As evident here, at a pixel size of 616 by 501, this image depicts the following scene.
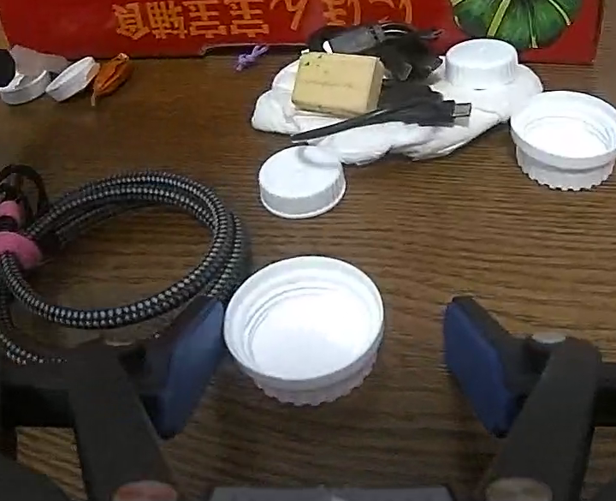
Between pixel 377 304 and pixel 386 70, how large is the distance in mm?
111

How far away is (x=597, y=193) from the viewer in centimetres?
20.1

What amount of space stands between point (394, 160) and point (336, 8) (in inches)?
3.42

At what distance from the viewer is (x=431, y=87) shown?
239mm

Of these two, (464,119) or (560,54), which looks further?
(560,54)

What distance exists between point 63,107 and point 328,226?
6.51 inches

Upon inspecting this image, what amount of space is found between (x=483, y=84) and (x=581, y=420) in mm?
186

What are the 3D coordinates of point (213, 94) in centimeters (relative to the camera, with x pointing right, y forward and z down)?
(-4.3, 28.0, -6.9)

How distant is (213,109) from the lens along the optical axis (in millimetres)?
272

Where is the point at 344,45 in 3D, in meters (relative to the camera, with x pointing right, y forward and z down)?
(0.015, 0.252, -0.084)

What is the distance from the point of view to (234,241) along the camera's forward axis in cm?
19.4

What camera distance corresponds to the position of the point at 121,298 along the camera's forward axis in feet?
0.655

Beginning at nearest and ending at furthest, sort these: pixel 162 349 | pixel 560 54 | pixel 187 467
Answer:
pixel 162 349
pixel 187 467
pixel 560 54

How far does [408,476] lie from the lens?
0.474 feet

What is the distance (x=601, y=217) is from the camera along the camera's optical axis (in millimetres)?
193

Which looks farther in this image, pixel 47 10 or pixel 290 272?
pixel 47 10

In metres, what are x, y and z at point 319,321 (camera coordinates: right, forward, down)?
(0.003, 0.164, 0.018)

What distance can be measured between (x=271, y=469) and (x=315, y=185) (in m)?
0.097

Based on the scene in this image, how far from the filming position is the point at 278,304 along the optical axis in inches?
6.66

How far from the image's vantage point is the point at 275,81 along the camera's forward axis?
0.879 ft

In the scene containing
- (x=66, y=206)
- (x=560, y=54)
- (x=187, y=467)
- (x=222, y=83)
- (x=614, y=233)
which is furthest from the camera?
(x=222, y=83)

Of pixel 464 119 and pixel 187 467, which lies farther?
pixel 464 119

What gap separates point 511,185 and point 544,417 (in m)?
0.149
